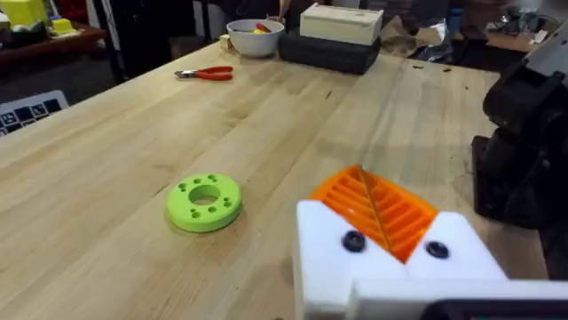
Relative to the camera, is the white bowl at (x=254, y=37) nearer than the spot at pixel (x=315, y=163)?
no
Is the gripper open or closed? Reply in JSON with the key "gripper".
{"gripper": "closed"}
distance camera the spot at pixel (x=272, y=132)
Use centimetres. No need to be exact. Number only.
56
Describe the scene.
A light wooden table holds a green ring-shaped part with small holes, red-handled pliers, a white bowl and a pale box on top of a black case. A white gripper with ribbed orange fingers reaches in from the bottom right. The background is a cluttered room.
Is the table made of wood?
Yes, the table has a light wooden top.
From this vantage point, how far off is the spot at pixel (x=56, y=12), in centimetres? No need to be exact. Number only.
145
